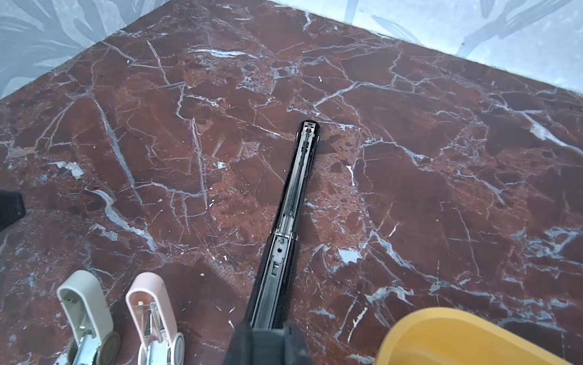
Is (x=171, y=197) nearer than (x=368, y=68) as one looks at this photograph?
Yes

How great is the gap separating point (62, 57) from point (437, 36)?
2.234 ft

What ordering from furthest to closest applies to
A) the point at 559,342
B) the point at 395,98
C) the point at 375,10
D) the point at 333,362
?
the point at 375,10, the point at 395,98, the point at 559,342, the point at 333,362

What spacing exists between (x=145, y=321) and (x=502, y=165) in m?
0.39

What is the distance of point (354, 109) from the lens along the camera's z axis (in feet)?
1.25

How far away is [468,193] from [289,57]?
0.31 meters

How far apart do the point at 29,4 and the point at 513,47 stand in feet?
2.53

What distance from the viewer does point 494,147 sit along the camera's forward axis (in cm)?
35.0

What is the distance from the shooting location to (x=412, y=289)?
0.834 ft

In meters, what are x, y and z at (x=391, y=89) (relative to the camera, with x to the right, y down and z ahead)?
(0.140, -0.124, 0.404)

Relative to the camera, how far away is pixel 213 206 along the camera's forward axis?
290 millimetres

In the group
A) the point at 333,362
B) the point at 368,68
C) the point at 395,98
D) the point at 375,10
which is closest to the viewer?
the point at 333,362

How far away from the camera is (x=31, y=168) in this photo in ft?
1.01

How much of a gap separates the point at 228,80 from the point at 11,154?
30.7 centimetres

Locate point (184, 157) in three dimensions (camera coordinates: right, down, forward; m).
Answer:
(-0.136, -0.029, 0.326)

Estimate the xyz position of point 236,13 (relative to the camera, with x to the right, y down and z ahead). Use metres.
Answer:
(-0.111, -0.310, 0.521)

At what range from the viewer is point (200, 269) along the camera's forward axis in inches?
9.97

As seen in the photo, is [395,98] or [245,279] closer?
[245,279]

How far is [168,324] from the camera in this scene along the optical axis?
0.19m

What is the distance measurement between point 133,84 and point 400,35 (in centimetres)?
46.5

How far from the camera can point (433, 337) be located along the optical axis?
199mm

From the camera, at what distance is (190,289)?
0.24 metres

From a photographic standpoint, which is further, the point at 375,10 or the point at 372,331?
the point at 375,10
